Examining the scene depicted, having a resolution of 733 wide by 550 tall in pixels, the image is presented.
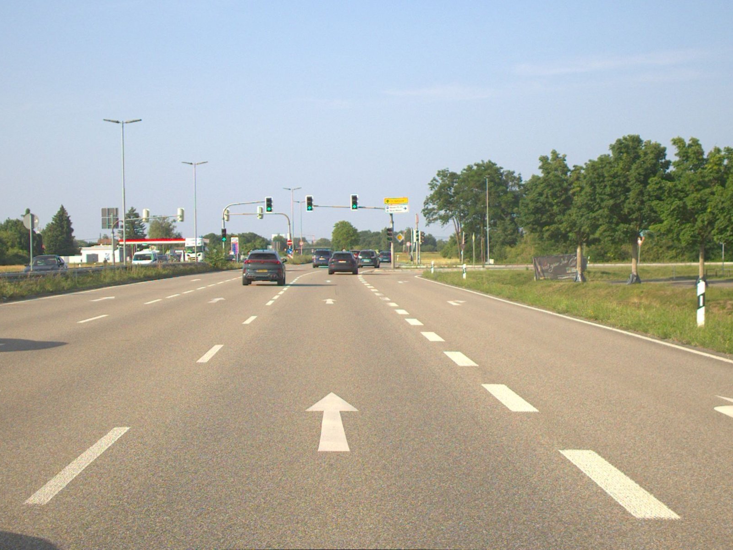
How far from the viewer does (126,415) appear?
1420 centimetres

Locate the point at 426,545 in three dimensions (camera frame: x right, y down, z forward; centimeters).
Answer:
(31, 138, 809)

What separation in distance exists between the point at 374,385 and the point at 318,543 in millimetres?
9443

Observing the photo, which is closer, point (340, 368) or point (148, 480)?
point (148, 480)

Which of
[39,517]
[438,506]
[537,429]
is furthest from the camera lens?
[537,429]

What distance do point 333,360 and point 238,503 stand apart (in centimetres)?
1199

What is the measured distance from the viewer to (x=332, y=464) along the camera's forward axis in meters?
11.0

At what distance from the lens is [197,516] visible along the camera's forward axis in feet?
29.3

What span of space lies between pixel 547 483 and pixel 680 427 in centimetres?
377

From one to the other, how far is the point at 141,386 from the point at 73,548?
927 cm

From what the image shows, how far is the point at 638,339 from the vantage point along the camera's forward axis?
27231 millimetres

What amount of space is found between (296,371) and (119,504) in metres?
10.3

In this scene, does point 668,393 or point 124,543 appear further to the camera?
point 668,393

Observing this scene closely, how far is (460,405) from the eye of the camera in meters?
15.4

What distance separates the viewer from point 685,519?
8.92m

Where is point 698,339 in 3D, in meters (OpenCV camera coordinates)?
(5.52, 1.07, 26.22)

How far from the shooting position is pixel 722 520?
8892 millimetres

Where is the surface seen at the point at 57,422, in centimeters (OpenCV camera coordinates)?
(-268, 127, 1357)

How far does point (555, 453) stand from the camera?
38.8 feet

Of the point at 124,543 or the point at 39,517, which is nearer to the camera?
the point at 124,543

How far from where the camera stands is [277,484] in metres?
10.0

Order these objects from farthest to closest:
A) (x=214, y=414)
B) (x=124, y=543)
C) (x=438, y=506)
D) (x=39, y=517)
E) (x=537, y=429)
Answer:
(x=214, y=414)
(x=537, y=429)
(x=438, y=506)
(x=39, y=517)
(x=124, y=543)

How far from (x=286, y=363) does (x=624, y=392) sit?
5315 millimetres
